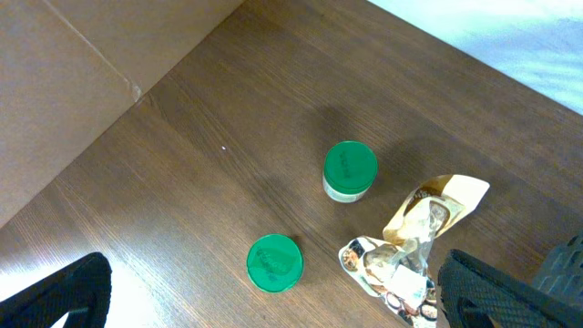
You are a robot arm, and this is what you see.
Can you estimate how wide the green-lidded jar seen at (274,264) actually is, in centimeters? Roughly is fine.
7 cm.
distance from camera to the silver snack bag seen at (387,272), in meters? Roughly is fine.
0.35 m.
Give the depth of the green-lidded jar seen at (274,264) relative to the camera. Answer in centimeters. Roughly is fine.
34 cm.
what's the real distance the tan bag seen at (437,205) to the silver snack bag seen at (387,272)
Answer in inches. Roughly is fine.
4 in.
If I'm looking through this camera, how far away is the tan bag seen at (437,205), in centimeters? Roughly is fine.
38 cm.
